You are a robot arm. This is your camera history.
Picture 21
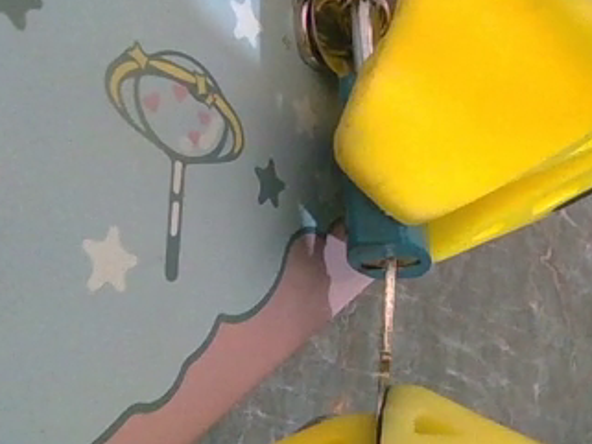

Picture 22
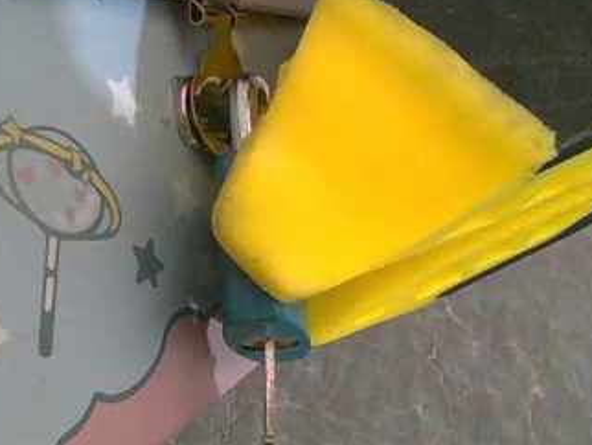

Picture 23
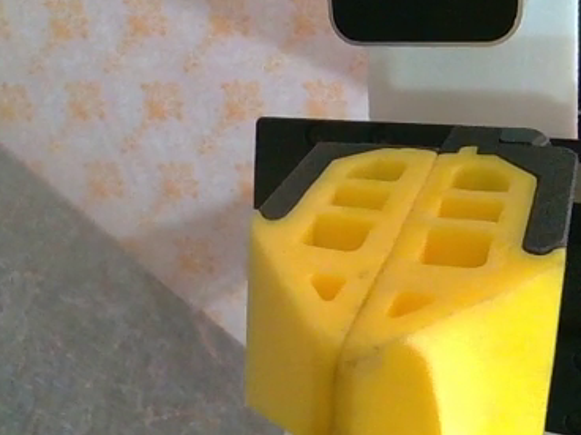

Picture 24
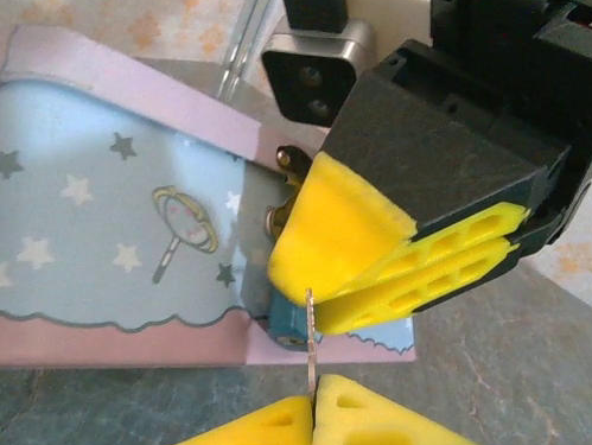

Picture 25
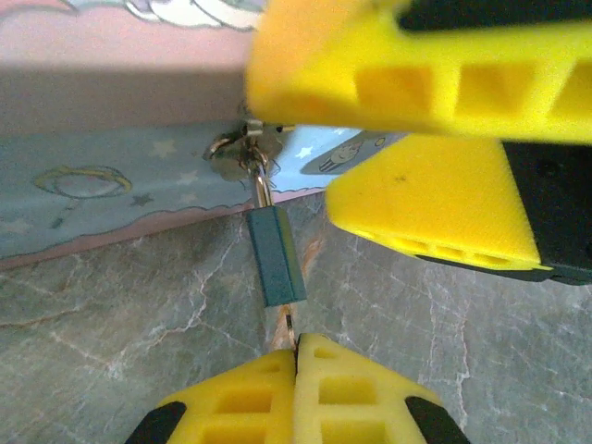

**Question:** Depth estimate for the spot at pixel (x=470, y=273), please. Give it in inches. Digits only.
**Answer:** 7.5

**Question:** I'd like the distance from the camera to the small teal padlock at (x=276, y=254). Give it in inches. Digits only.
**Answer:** 3.6

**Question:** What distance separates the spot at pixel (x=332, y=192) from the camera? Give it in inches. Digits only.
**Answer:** 4.8

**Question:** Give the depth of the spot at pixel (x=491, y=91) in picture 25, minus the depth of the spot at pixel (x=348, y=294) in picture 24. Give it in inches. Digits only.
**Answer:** -3.2

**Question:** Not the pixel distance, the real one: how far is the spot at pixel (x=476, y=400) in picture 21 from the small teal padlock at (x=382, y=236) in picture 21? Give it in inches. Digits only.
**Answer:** 7.8

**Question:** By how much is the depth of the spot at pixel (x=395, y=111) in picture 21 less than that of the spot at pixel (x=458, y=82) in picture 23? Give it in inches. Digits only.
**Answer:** 2.2

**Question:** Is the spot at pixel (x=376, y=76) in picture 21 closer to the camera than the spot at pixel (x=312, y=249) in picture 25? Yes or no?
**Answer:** yes

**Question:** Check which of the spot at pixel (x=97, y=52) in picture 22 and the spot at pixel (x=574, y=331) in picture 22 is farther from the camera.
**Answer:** spot at pixel (x=574, y=331) in picture 22

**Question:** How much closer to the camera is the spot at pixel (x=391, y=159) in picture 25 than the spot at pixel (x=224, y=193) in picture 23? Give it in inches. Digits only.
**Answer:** 24.8

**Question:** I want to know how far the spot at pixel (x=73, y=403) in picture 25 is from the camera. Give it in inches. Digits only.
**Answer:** 3.7

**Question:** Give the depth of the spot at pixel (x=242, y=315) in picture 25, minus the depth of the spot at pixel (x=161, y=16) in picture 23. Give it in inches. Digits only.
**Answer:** -23.3

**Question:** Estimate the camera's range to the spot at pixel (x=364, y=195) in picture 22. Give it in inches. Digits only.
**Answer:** 3.4

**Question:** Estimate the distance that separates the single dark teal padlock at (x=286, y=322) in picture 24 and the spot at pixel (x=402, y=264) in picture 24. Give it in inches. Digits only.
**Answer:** 1.3

